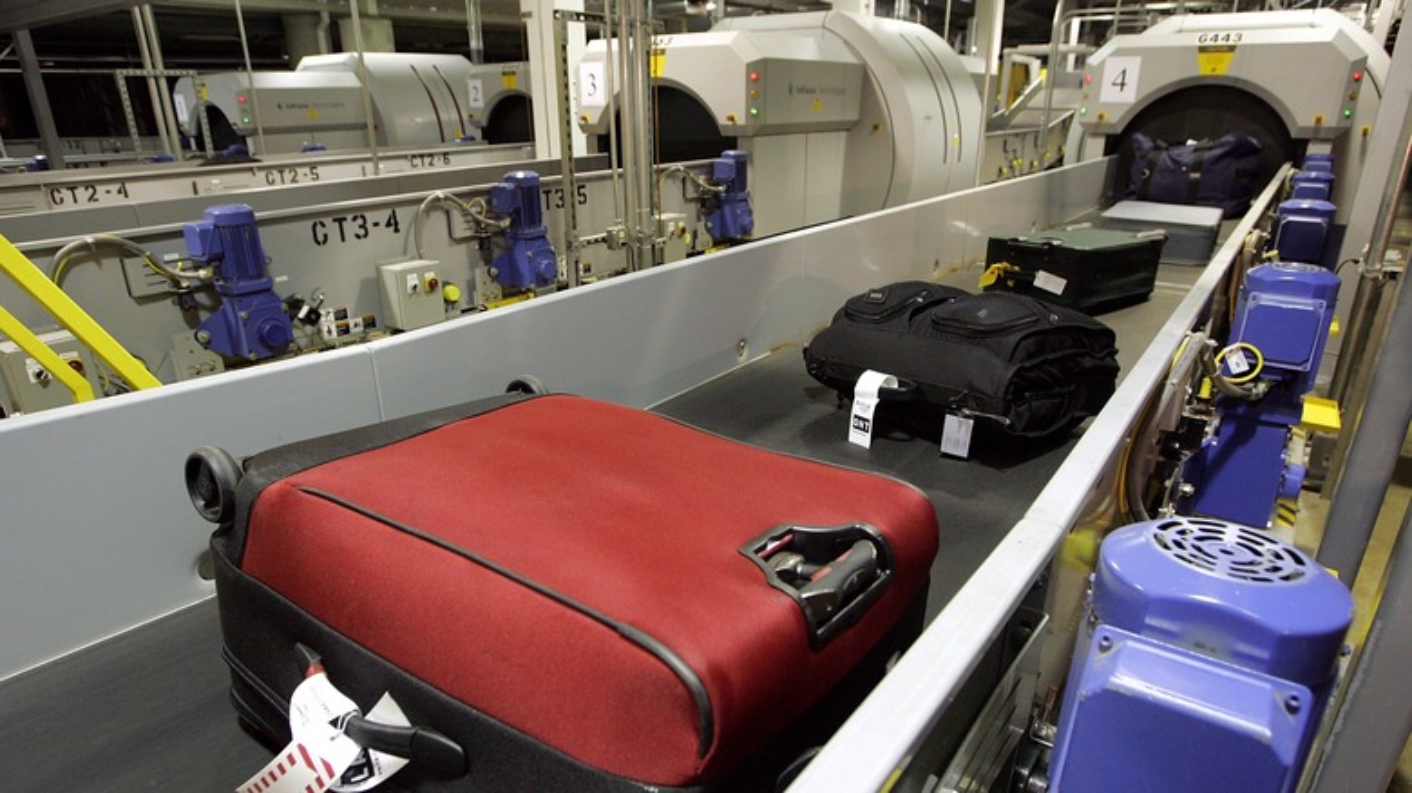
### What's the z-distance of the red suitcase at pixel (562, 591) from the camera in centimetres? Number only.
77.9

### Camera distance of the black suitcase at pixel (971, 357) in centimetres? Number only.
145.8

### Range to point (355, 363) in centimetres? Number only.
120.5

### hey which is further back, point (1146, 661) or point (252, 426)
point (252, 426)

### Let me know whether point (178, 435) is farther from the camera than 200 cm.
No.

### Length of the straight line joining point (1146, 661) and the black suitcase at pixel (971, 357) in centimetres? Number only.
75.6

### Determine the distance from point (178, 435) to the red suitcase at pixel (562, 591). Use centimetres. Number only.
58.0

